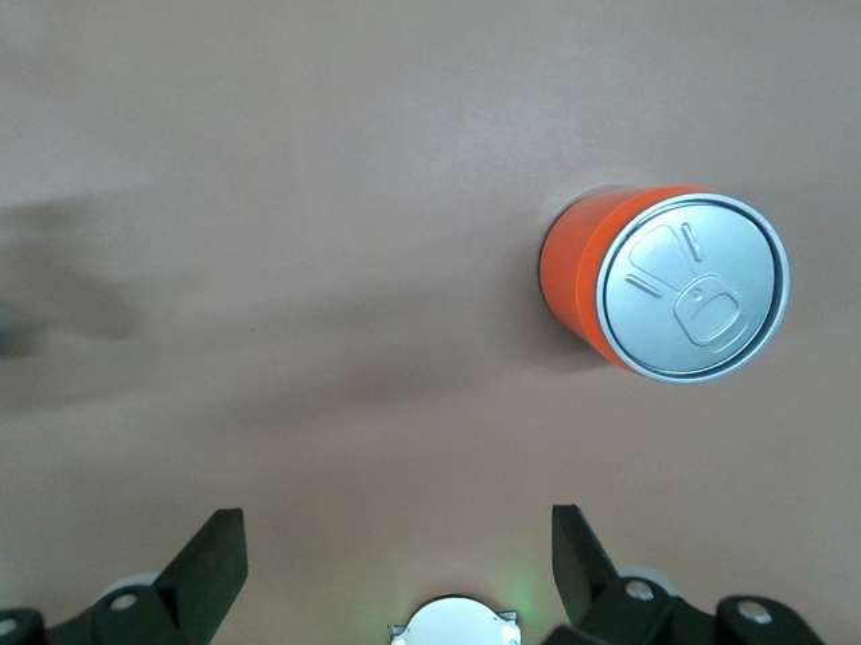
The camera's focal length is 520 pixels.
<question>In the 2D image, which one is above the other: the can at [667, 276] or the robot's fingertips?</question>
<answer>the can at [667, 276]</answer>
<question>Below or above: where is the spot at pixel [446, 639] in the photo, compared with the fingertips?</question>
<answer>below</answer>
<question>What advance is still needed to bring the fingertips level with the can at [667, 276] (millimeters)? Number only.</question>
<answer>276</answer>
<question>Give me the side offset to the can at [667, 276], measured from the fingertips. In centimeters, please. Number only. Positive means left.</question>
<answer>-21</answer>
